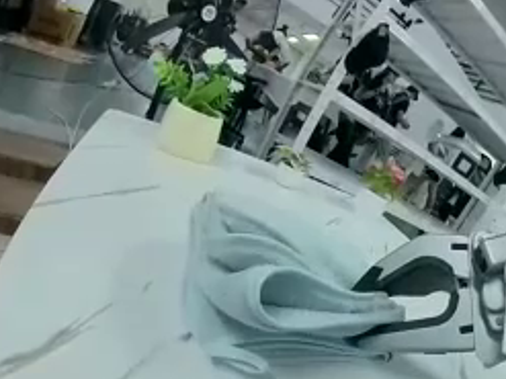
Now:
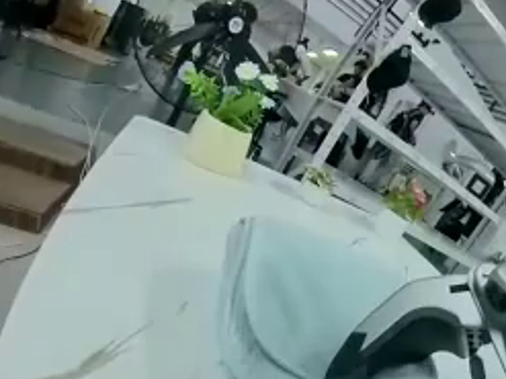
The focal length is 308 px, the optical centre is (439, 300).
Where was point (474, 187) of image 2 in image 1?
[460, 166]
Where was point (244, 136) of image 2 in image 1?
[215, 121]
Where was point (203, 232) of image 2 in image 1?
[173, 216]
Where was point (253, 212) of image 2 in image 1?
[225, 195]
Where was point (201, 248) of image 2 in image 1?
[170, 231]
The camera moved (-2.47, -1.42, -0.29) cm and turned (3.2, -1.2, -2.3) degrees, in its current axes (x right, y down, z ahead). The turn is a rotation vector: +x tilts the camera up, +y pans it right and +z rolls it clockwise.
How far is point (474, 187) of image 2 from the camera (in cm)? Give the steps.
Same point in image 1: (460, 166)
Lens distortion: too large to triangulate
Depth ≈ 217.9 cm
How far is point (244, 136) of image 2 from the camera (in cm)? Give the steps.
Same point in image 1: (215, 121)
Lens distortion: too large to triangulate
Depth ≈ 42.1 cm
